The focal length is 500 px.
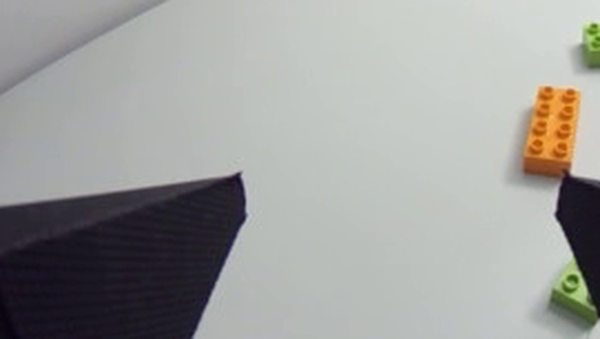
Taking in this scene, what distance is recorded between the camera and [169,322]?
0.280 feet

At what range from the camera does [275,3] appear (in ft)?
1.769

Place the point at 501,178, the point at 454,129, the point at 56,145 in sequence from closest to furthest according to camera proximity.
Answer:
1. the point at 501,178
2. the point at 454,129
3. the point at 56,145

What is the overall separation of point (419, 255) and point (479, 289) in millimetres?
46

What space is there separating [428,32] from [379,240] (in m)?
0.204

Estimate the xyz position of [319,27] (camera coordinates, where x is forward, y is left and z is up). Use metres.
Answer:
(0.485, -0.018, 0.140)

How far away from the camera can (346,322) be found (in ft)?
1.035

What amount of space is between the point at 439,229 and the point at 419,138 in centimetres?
7.7

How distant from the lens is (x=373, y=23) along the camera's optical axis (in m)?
0.463

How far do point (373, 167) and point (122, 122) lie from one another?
0.891 feet

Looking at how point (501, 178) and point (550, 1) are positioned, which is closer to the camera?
point (501, 178)

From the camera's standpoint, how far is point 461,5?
437 millimetres

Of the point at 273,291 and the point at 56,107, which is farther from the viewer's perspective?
the point at 56,107

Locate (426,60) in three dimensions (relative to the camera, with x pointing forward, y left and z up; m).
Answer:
(0.410, -0.107, 0.091)

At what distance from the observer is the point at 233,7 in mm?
563

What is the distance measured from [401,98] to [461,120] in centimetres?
5.6

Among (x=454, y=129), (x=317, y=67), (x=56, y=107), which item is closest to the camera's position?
(x=454, y=129)

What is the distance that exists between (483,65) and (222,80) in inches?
9.78

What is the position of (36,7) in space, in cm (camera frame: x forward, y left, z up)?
(61.6, 38.2, 20.0)

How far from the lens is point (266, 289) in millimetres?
351

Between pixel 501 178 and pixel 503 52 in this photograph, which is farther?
pixel 503 52

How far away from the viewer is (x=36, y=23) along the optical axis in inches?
24.84

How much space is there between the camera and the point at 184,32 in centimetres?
56.7
